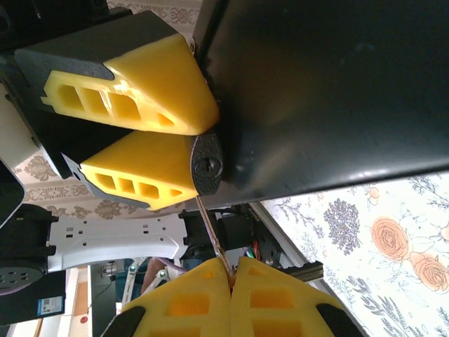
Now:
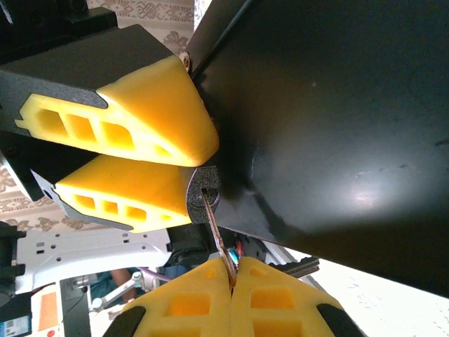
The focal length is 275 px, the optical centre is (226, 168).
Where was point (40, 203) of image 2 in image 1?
[76, 193]
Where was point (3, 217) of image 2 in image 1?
[44, 203]
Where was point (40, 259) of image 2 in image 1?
[68, 242]
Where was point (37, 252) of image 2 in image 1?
[67, 236]
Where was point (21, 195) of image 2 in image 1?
[60, 184]
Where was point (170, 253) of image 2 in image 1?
[186, 246]
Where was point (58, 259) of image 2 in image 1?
[84, 244]
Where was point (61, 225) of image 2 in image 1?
[93, 215]
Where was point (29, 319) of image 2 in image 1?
[62, 299]
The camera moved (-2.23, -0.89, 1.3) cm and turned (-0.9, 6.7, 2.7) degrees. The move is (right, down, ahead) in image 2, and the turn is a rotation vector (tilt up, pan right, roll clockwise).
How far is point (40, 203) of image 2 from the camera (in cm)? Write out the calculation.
In image 1: (76, 193)
Lens distortion: small
With the camera's turn undone = (76, 193) rotated by (0.9, -6.7, -2.7) degrees = (33, 199)
Shift in x = 33 - 40 = -7 px, too small to triangulate
Depth ≈ 62.4 cm
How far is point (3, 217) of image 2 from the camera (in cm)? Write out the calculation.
In image 1: (44, 203)
Lens distortion: small
With the camera's turn undone = (44, 203) rotated by (0.9, -6.7, -2.7) degrees = (-4, 212)
Shift in x = -4 - 3 = -7 px, too small to triangulate
Depth ≈ 60.2 cm
